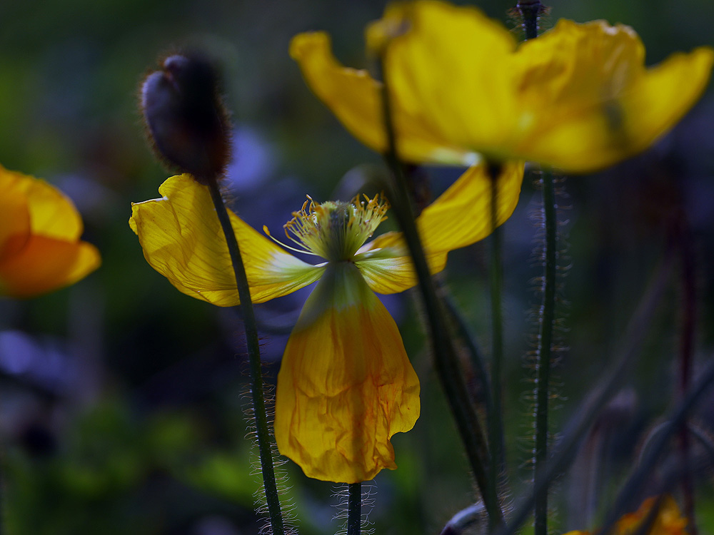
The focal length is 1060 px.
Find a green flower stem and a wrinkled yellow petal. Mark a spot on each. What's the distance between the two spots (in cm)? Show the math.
Green flower stem: at (437, 326), depth ≈ 14.9 cm
Wrinkled yellow petal: at (343, 384), depth ≈ 17.3 cm
Difference across the image ≈ 1.7 cm
Depth difference = 17.3 - 14.9 = 2.4 cm
Total distance = √(difference across the image² + depth difference²) = √(1.7² + 2.4²) = 2.9 cm
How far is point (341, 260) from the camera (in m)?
0.19
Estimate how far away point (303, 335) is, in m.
0.18
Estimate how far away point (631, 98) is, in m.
0.15
